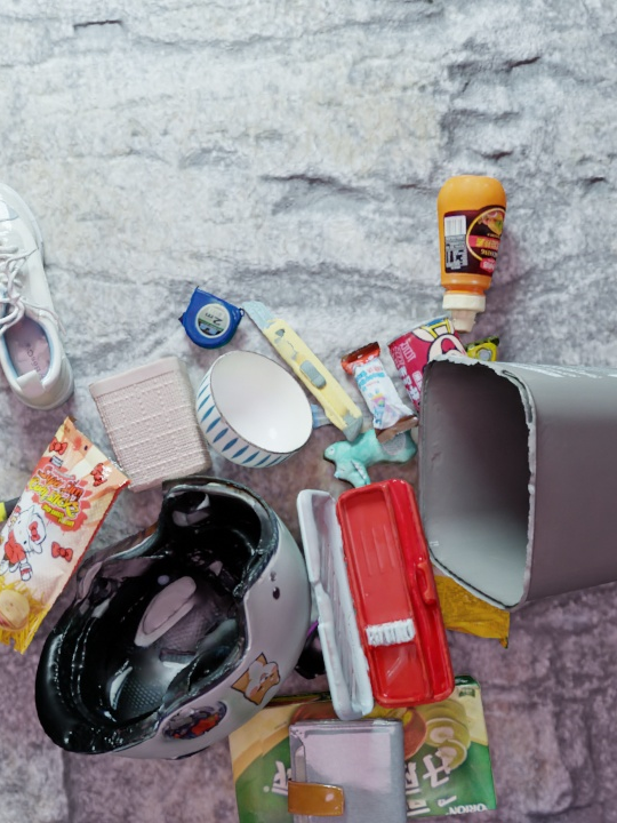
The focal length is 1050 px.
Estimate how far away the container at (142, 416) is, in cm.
101.7
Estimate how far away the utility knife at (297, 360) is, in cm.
103.9
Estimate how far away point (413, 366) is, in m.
0.973
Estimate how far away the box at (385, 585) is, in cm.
92.0
